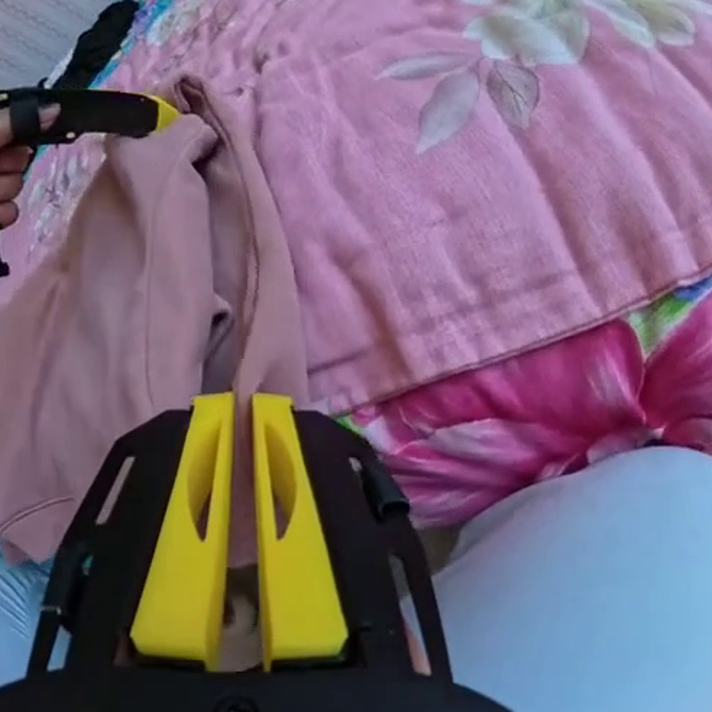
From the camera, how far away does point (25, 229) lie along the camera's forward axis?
0.561 metres

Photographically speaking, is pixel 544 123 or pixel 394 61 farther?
pixel 394 61

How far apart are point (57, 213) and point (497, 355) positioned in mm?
646

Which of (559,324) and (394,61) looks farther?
(394,61)

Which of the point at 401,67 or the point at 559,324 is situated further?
the point at 401,67

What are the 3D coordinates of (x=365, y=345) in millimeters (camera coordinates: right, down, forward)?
(4, -5, 191)

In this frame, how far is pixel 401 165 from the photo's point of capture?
0.198 m

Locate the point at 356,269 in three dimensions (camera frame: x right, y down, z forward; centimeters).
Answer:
(0.1, -4.1, 19.3)

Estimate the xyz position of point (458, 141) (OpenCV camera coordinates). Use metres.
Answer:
(0.056, -0.106, 0.191)

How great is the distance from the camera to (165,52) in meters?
0.444

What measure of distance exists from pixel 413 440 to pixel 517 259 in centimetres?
9.3

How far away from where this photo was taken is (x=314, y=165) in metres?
0.219

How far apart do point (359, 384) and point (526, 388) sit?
75 mm

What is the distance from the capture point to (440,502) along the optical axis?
0.665 ft

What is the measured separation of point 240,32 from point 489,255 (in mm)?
387

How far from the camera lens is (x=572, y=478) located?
6.81 inches

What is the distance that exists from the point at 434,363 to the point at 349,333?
1.69 inches

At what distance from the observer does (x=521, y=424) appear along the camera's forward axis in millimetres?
181

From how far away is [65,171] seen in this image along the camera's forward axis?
525 millimetres

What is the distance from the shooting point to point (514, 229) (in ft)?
0.568
